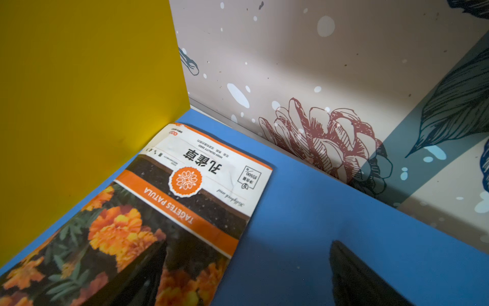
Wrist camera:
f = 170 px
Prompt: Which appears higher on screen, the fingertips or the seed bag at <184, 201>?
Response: the seed bag at <184, 201>

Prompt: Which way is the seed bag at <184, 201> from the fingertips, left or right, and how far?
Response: 4.4 cm left

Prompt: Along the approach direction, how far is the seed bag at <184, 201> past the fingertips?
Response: ~3.3 cm

